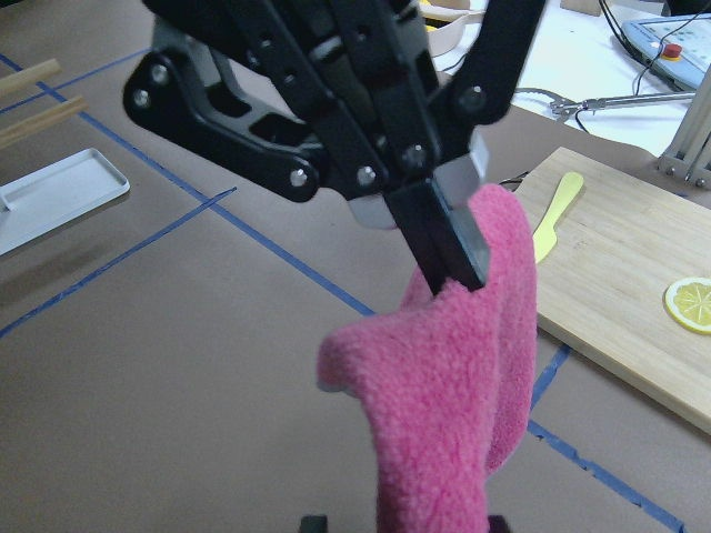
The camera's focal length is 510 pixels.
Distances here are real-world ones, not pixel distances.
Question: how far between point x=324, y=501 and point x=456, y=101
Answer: Best guess: 32.0 cm.

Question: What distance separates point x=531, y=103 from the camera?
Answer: It's roughly 90.6 cm from the lens.

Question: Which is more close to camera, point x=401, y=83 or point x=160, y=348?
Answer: It looks like point x=401, y=83 is nearer.

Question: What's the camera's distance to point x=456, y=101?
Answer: Point x=456, y=101 sits about 12.8 cm away.

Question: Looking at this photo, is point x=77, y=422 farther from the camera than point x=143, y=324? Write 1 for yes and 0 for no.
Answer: 0

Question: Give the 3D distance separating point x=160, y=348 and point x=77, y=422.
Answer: approx 8.6 cm

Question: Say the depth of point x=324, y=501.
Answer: Looks like 36.6 cm.

